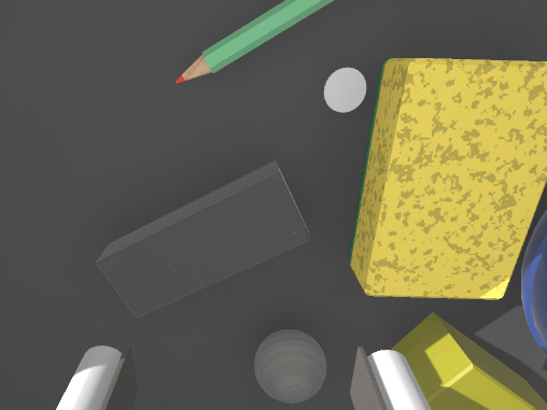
Would the pencil at <252, 36> remain out ahead of the end effector after it moves 6 cm forward? -> yes
Report fingertip-to-sponge at <456, 172> range. -> 13.0 cm
Work out whether, in its camera frame, the gripper shifts up or down to point straight at the block at <480, 392>. -> down
aim check on the coin at <345, 89>, tolerance 5 cm -> no
How far does the ball at <290, 366> sit to either side of the jaws? -> right 2.6 cm
